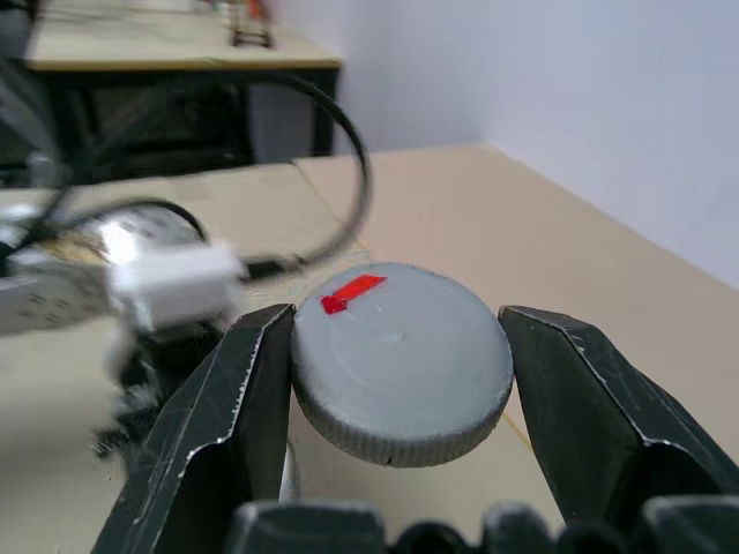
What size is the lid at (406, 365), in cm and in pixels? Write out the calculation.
Real span ≈ 4.3 cm
Edges: (293, 365), (512, 365)
Span in pixels = 512 - 293 = 219 px
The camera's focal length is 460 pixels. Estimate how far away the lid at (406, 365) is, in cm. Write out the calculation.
Distance = focal length · real span / span in pixels = 460 · 4.3 / 219 = 9.0 cm
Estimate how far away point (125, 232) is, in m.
0.225
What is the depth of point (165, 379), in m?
0.221
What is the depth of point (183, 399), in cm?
6.5
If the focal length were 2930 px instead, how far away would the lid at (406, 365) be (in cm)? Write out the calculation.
Distance = focal length · real span / span in pixels = 2930 · 4.3 / 219 = 57.5 cm
